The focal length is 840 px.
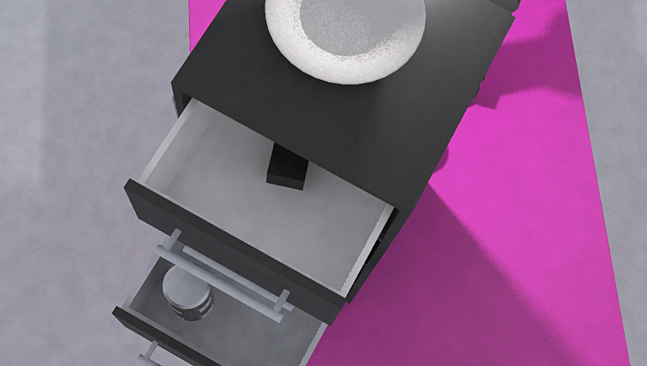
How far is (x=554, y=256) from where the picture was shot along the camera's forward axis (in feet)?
4.965

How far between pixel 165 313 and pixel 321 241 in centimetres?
35.9

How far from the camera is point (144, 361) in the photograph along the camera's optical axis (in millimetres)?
1178

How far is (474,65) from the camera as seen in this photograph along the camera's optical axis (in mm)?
961

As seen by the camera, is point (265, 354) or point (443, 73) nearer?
point (443, 73)

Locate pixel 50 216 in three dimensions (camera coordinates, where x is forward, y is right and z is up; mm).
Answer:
(2373, -769, -94)

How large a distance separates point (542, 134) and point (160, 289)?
77.0 centimetres

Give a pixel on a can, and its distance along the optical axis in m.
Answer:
(188, 294), 1.157 m

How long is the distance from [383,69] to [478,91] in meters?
0.669

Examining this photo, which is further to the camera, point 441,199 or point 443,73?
point 441,199

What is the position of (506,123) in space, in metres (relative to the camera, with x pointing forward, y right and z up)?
(1.585, 0.346, 0.111)

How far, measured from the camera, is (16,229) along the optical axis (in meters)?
2.353

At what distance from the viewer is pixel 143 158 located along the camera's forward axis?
2.447 meters

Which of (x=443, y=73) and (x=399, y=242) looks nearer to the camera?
(x=443, y=73)

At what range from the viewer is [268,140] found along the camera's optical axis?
1061 mm

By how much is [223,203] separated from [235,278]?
4.36 inches

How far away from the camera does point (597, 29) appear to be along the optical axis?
8.880 ft

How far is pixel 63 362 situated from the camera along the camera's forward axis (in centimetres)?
225.5
